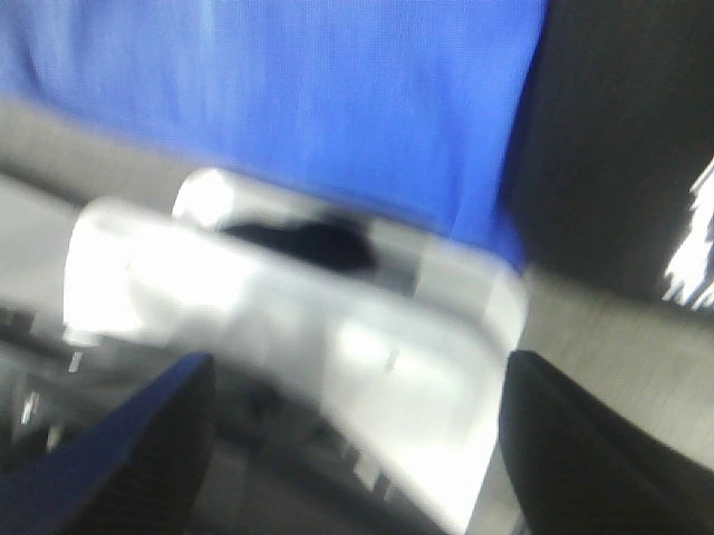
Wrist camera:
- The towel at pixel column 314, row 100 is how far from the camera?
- 26 centimetres.
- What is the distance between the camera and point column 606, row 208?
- 23 centimetres.
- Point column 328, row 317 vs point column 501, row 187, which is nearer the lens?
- Point column 501, row 187.
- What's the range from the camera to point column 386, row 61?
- 25 centimetres.
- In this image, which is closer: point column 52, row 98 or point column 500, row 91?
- Point column 500, row 91.
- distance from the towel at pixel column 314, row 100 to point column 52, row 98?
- 16 centimetres.
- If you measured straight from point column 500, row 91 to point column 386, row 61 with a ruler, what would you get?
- 5 centimetres.
